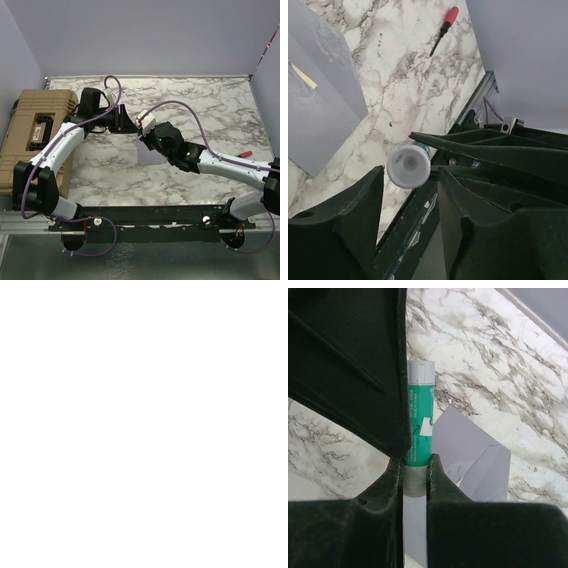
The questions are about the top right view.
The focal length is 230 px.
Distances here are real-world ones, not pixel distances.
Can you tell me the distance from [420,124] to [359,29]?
0.216 m

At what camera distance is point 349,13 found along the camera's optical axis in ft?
1.127

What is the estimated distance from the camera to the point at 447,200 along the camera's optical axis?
0.090 meters

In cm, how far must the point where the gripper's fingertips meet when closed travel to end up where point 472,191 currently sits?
4.4

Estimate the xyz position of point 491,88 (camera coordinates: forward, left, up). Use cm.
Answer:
(80.6, -22.0, 17.8)

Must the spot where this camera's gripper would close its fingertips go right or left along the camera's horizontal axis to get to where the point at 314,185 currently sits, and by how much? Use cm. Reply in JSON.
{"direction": "left", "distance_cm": 14.3}

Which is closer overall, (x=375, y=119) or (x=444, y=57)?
(x=375, y=119)

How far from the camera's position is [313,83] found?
0.986ft

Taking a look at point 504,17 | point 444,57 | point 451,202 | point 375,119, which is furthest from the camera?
point 504,17

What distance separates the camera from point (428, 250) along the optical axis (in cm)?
52.2

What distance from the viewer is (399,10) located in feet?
1.416

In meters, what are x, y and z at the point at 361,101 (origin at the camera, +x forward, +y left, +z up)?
(0.364, 0.107, 0.062)

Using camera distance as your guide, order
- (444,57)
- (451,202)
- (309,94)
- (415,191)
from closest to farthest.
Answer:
(451,202), (309,94), (415,191), (444,57)

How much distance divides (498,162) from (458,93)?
19.40 inches

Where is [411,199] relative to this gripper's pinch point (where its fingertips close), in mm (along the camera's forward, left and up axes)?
(322, 22, -102)

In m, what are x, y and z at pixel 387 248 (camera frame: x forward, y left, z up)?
(0.416, 0.075, -0.201)

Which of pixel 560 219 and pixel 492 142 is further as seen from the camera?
pixel 492 142

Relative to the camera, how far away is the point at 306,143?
0.295m

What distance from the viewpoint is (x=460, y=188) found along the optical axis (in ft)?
0.343

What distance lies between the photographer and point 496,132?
19.7 cm

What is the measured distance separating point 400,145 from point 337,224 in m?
0.380

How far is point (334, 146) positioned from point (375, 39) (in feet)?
0.636

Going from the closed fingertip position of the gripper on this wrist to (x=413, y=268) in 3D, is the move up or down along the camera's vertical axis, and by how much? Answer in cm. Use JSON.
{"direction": "down", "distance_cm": 25.0}

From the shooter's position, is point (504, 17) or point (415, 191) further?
point (504, 17)

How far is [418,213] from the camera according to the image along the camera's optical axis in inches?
19.17

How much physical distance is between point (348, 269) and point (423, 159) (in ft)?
0.173

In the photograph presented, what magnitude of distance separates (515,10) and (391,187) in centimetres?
59.0
